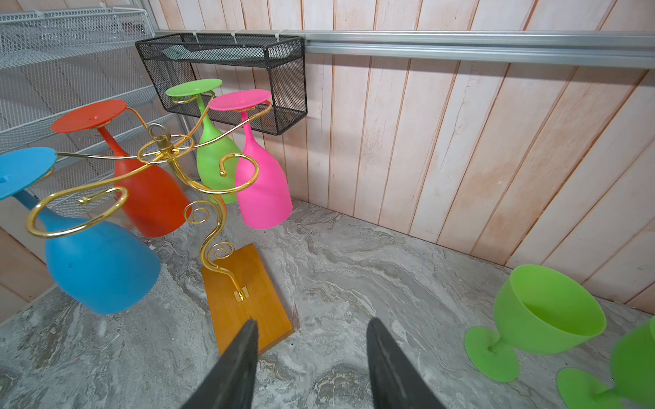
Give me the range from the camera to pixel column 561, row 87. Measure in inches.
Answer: 12.8
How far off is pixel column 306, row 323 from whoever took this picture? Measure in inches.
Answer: 16.5
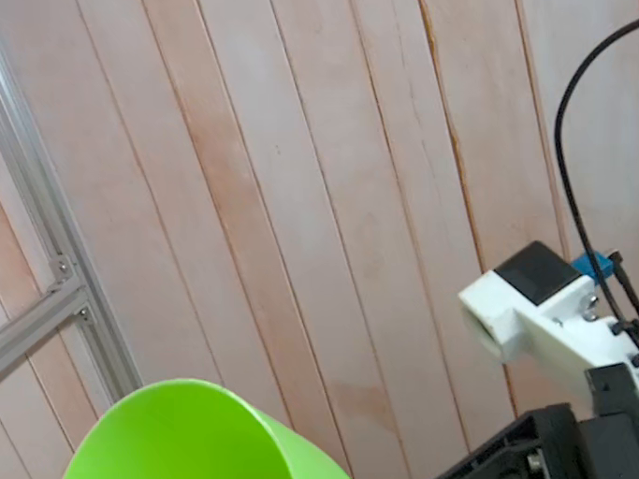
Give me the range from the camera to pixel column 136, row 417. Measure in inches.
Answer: 7.0
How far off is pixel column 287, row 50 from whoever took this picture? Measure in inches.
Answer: 23.7
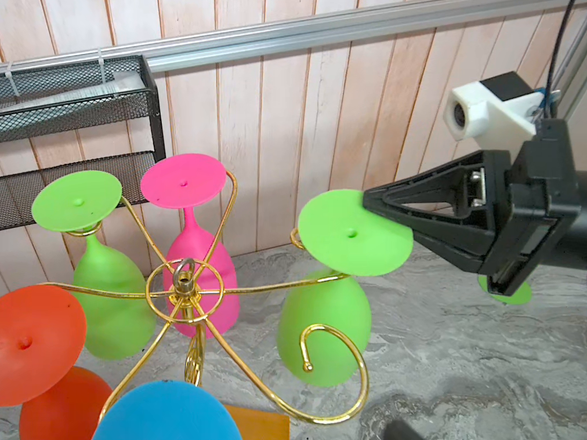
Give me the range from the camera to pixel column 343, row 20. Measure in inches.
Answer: 22.0
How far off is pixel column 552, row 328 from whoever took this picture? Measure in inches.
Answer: 28.4
